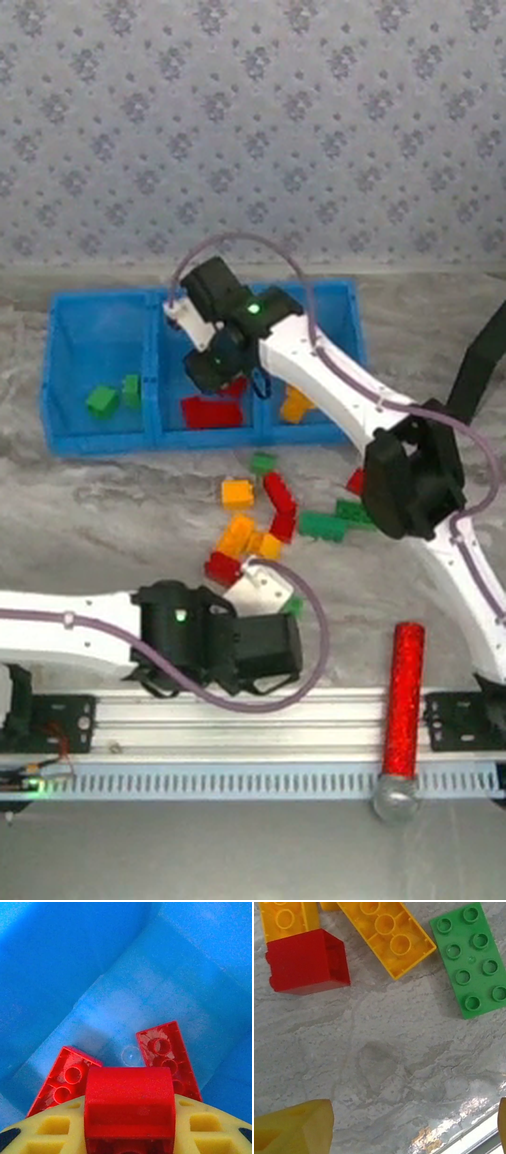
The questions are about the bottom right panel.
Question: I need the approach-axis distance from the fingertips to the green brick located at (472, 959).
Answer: 0.082 metres

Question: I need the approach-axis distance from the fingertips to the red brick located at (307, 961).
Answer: 0.085 metres

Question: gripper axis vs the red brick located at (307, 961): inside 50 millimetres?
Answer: no

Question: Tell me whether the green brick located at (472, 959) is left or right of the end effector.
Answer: right

